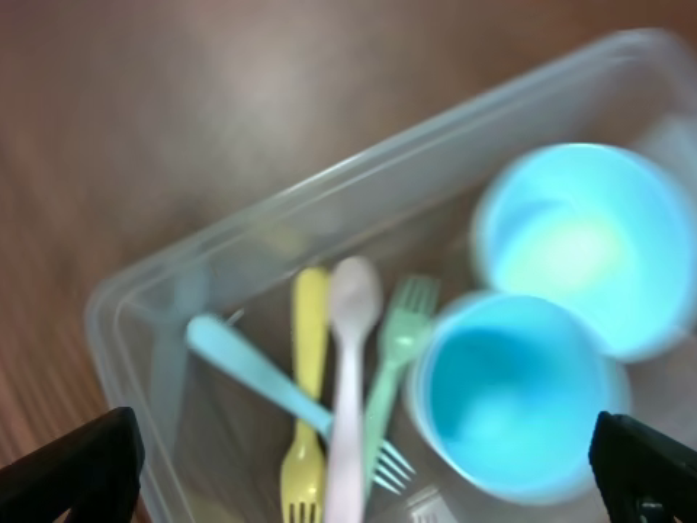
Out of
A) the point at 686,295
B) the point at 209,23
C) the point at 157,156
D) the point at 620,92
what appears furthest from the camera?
the point at 209,23

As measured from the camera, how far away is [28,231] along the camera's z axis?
32.1 centimetres

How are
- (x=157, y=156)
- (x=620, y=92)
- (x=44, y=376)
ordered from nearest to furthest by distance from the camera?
(x=620, y=92) < (x=44, y=376) < (x=157, y=156)

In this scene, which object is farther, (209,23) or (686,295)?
(209,23)

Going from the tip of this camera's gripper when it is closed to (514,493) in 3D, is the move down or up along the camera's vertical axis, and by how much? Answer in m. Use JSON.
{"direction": "down", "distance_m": 0.052}

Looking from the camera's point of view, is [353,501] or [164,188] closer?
[353,501]

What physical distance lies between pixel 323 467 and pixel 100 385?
0.480 feet

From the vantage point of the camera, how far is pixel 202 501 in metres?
0.283

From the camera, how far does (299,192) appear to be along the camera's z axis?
22.5 centimetres

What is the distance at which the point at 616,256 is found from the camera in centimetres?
27.7

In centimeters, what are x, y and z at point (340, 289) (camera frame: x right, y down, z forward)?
(-0.4, 1.8, 30.5)

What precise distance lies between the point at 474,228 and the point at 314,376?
144mm

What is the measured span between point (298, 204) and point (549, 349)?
0.133 metres

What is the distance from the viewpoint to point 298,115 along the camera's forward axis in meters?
0.337

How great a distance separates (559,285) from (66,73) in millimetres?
369

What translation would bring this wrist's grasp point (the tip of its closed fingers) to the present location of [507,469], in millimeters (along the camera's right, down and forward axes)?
(60, 52, 96)

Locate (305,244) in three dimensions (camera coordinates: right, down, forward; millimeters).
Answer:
(-28, -11, 316)

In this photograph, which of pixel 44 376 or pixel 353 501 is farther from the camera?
pixel 44 376

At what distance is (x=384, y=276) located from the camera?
0.311 metres

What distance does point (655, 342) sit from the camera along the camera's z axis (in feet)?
0.768

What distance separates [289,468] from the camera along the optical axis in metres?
0.273

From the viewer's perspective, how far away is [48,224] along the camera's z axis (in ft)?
1.055

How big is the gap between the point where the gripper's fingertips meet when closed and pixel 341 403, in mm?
194

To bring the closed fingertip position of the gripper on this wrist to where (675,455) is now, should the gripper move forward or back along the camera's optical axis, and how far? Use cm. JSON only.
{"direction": "back", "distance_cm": 2.5}

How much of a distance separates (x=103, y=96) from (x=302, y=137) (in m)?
0.144

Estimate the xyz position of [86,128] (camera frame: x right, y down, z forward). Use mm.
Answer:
(-181, -92, 336)

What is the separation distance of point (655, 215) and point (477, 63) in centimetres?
17.1
